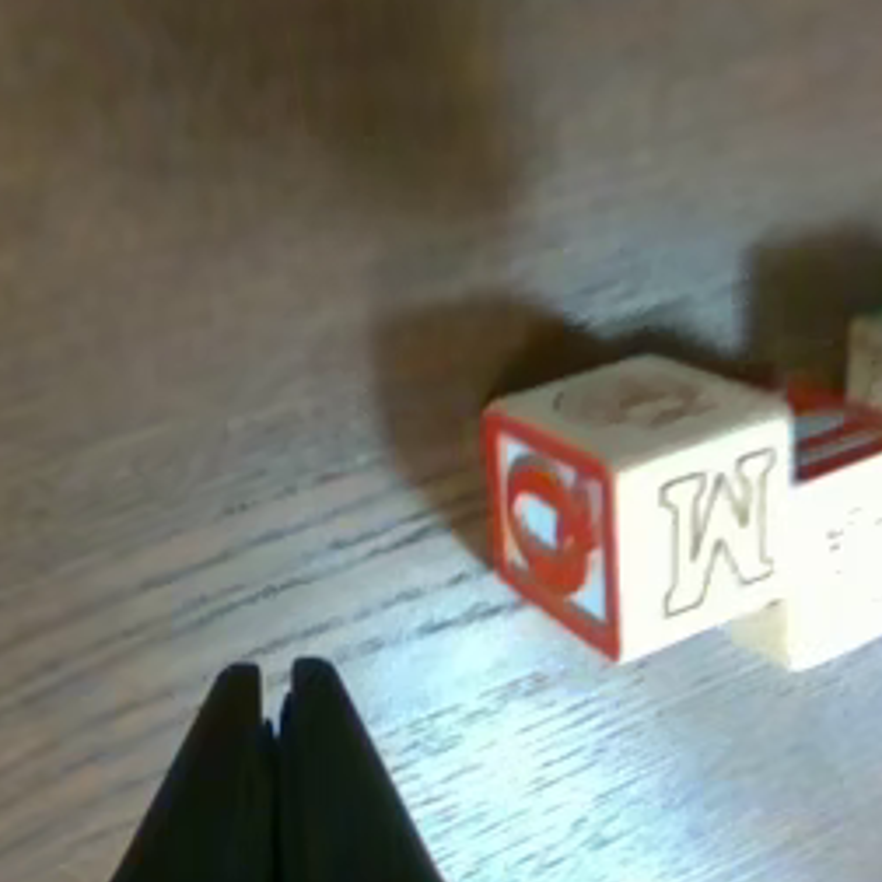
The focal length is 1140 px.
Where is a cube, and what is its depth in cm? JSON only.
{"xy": [638, 453], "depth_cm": 14.4}
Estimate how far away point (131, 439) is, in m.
0.15
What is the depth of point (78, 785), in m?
0.15
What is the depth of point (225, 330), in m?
0.15
